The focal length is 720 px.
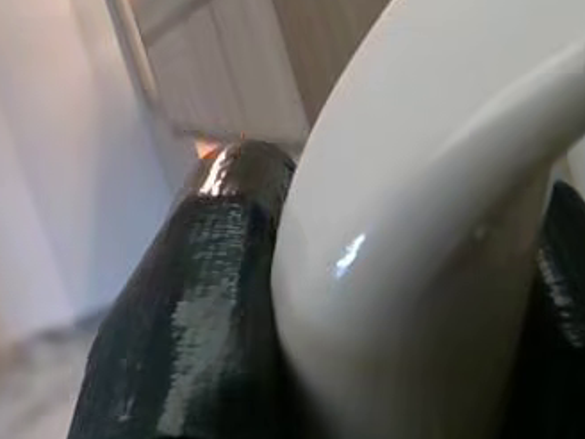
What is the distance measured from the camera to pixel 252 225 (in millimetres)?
67

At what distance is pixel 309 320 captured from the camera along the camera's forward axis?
59mm

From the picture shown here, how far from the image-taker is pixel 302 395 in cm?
5.9

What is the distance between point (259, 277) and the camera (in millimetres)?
64

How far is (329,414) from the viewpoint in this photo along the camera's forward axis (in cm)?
6.0

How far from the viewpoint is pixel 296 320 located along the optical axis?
60 millimetres

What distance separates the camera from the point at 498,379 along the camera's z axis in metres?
0.065

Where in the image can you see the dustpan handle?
(455, 211)

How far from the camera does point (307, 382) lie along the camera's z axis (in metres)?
0.059
